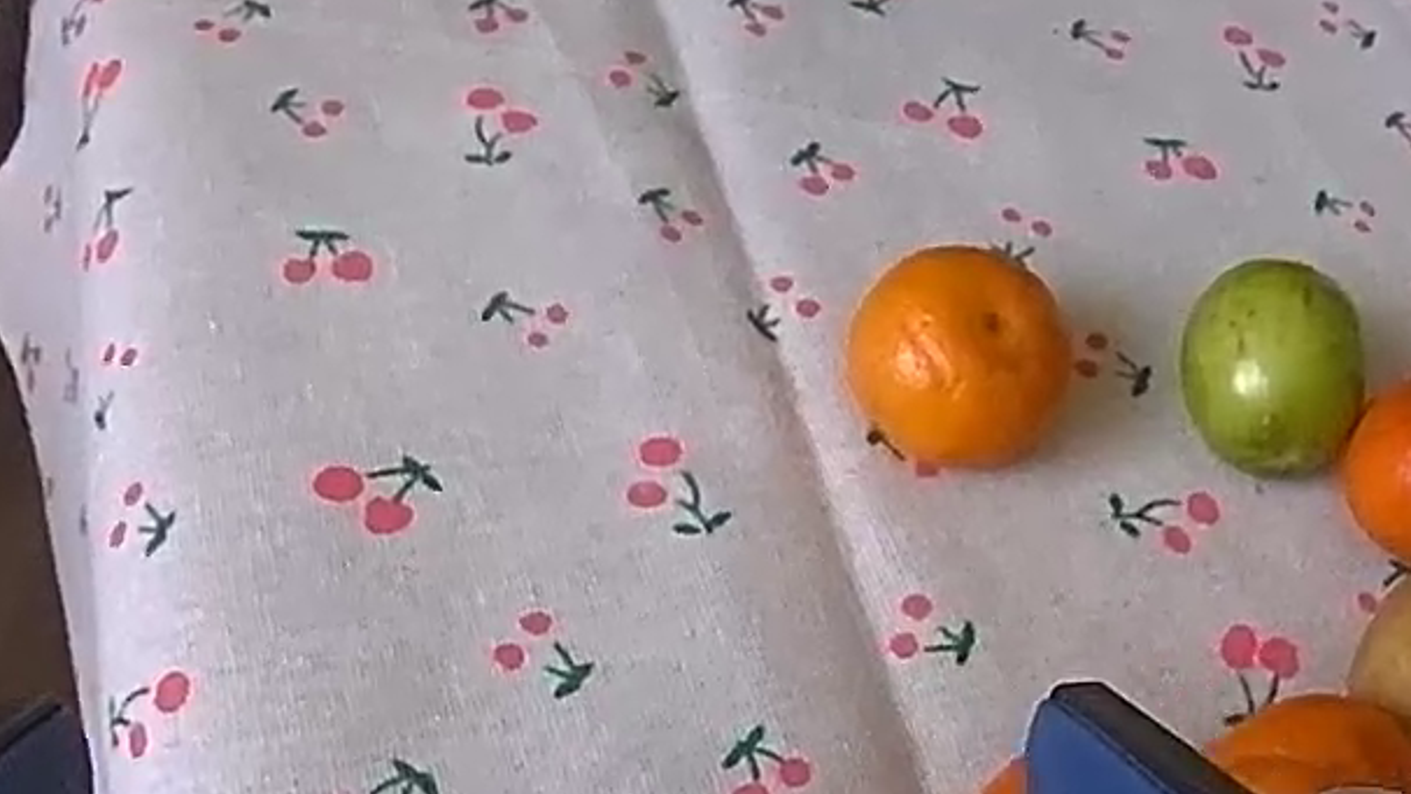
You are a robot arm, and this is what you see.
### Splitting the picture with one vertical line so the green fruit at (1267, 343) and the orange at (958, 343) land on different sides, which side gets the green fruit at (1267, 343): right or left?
right

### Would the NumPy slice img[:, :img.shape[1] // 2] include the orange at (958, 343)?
no

